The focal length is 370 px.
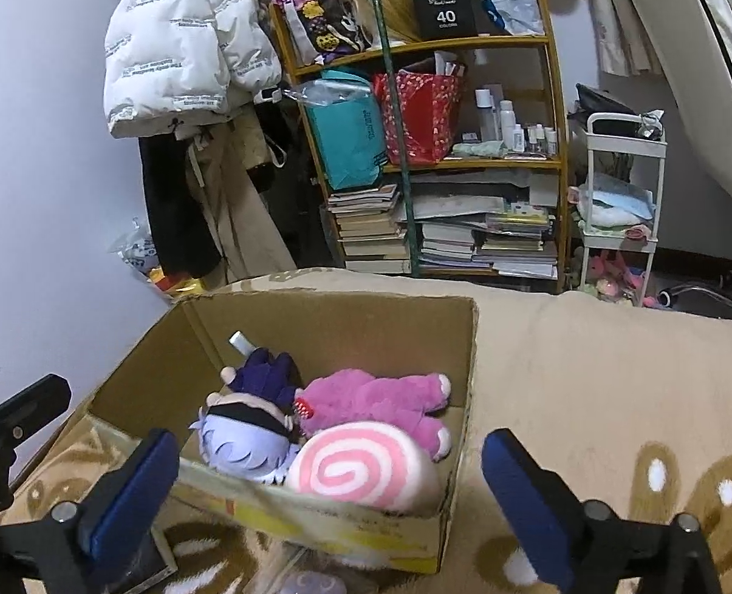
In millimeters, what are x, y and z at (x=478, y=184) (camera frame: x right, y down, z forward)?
(322, -320, 995)

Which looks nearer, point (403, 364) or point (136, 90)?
point (403, 364)

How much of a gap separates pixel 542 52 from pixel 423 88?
430mm

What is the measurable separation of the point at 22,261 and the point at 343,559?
114.9 cm

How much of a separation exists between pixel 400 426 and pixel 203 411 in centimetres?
15.0

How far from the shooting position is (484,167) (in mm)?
906

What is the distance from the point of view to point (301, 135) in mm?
1119

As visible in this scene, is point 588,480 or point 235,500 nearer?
point 235,500

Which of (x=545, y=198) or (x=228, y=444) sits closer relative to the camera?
(x=228, y=444)

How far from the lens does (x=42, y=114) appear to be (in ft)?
2.360

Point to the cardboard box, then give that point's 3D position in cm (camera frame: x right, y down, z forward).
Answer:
[460, 348], at (6.6, 3.5, 25.2)

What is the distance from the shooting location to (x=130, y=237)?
40.07 inches

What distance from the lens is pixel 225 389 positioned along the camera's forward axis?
35.0 centimetres

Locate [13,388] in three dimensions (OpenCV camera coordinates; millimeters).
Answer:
(-1031, 247, 708)

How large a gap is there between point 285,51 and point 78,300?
959 millimetres

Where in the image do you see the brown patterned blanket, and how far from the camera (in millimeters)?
[636,384], 270 millimeters

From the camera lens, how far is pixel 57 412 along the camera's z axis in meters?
0.117

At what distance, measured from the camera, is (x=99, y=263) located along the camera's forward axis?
3.192 feet

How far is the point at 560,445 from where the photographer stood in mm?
246
